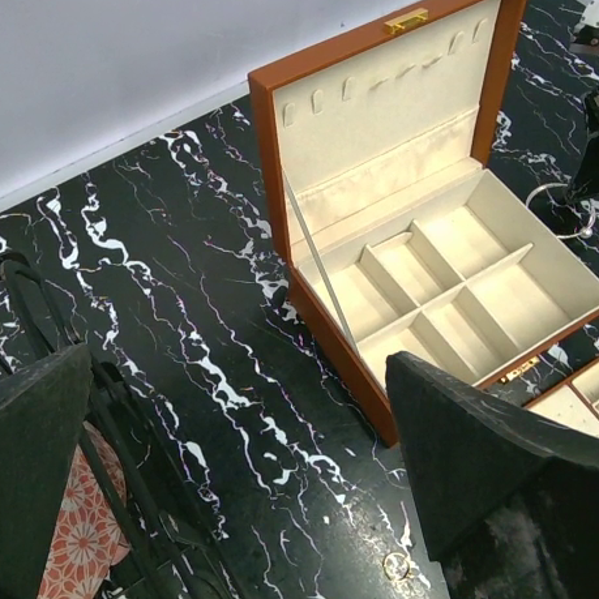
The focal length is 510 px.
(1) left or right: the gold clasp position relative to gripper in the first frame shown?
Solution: Right.
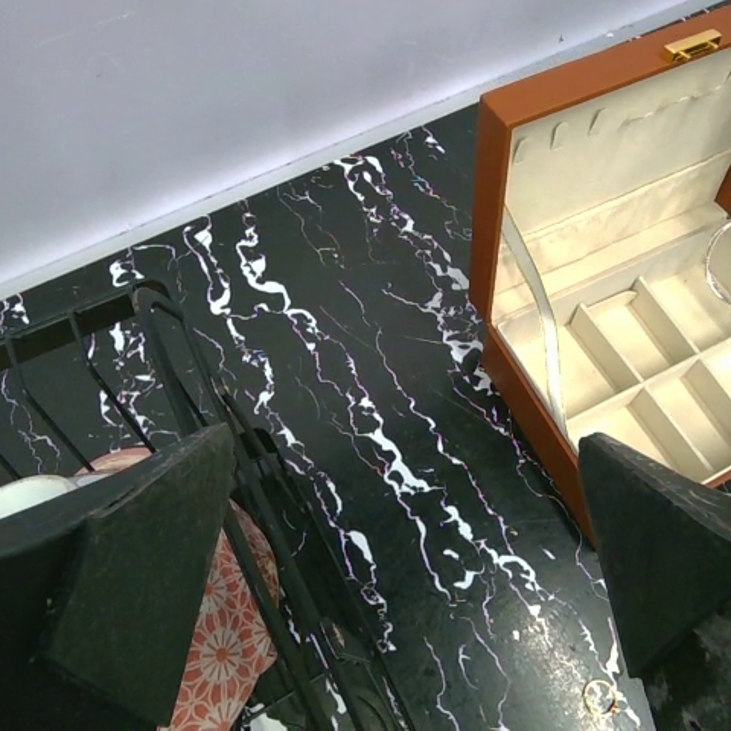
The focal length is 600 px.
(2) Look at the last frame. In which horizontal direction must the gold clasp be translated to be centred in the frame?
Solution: Left.
